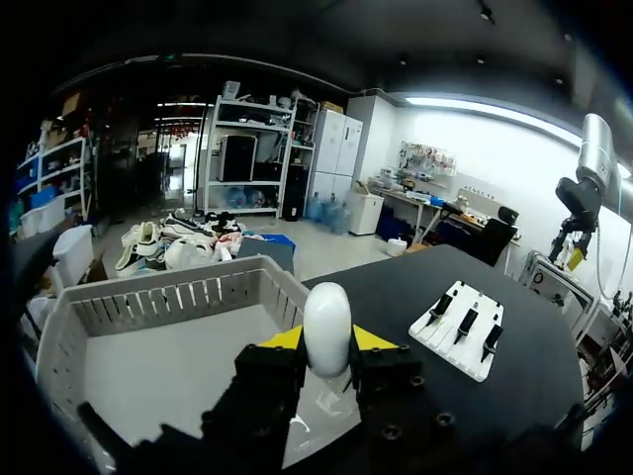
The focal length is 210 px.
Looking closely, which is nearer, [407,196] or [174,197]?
[407,196]

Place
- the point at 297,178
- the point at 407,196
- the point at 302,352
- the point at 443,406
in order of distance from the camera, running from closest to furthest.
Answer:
the point at 302,352 < the point at 443,406 < the point at 407,196 < the point at 297,178

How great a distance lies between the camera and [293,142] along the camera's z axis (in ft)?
9.435

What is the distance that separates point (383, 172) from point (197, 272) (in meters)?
3.894

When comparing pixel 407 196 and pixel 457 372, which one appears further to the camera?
pixel 407 196

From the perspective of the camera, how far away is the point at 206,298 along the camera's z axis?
0.799ft

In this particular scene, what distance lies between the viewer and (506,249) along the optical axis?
2.052 metres

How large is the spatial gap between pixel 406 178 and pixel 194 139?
13.332ft

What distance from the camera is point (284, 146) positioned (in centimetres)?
287.1

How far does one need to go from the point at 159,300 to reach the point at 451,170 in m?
3.615

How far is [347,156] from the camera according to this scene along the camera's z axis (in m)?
3.399

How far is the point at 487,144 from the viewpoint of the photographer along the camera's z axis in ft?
7.345

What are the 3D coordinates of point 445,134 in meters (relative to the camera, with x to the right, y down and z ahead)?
(1.939, -1.950, 2.754)

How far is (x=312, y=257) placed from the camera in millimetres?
2209

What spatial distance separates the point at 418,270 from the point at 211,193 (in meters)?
2.970

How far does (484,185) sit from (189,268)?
3.451 meters

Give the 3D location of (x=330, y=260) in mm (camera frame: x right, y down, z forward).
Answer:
(-2, 122, 2210)

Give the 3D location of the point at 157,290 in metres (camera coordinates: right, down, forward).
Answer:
(-0.218, 0.052, 0.192)

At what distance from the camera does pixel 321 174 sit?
3244 mm

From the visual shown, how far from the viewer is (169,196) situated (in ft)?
10.302

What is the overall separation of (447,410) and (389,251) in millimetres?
2617

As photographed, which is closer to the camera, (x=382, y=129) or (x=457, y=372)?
(x=457, y=372)

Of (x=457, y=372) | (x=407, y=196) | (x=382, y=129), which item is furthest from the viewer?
(x=382, y=129)
